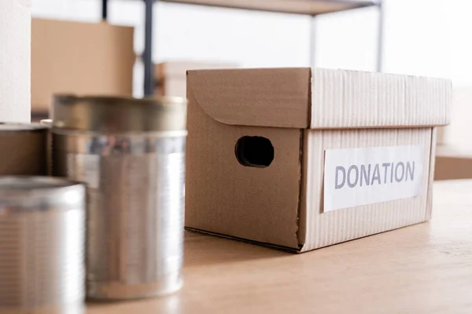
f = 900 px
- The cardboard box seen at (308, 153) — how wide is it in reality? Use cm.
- Somewhere near 26.9 centimetres.
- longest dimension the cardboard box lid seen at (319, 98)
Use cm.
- Best guess, 37.2 centimetres.
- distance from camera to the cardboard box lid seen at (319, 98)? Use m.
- About 1.249 metres.
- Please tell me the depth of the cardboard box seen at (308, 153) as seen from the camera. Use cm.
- Depth: 126.9 centimetres.
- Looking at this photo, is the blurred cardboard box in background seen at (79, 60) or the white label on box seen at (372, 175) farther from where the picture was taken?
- The blurred cardboard box in background is the more distant one.
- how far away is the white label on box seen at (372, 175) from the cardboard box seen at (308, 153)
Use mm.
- My estimate is 175 millimetres.
